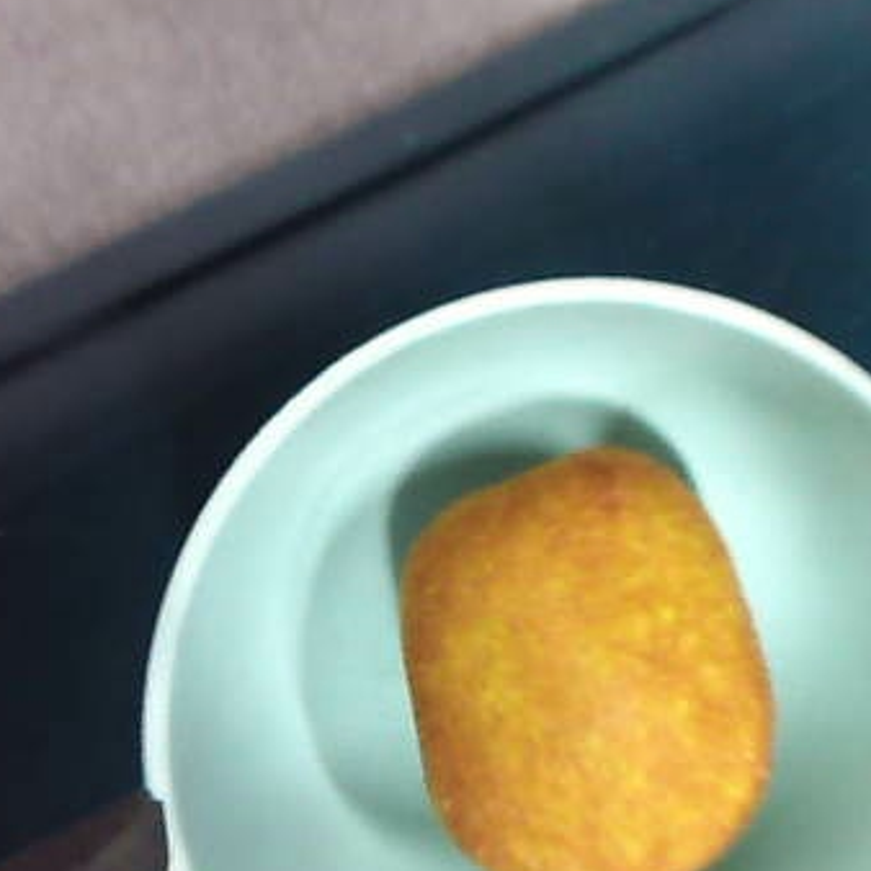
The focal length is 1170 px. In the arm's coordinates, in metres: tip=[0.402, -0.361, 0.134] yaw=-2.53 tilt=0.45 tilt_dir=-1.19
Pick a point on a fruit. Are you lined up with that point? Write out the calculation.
Fruit: pixel (588, 676)
Going straight down, the gripper lands at: (572, 762)
Gap right in the image ≈ 0.002 m
Gap up in the image ≈ 0.013 m
Image right, in the arm's axes = (cos(yaw), sin(yaw)) = (cos(-2.53), sin(-2.53)) = (-0.819, -0.574)
Image up, in the arm's axes = (-sin(yaw), cos(yaw)) = (0.574, -0.819)
Move = gap right * image right + gap up * image up = 0.002 * (-0.819, -0.574) + 0.013 * (0.574, -0.819) = (0.006, -0.012) m
Goal = tip + move = (0.402, -0.361) + (0.006, -0.012) = (0.408, -0.373) m
Distance to move = sqrt(0.006^2 + (-0.012)^2) = 0.013 m
Lined up (within 0.02 m)? 0.013 < 0.02, so yes
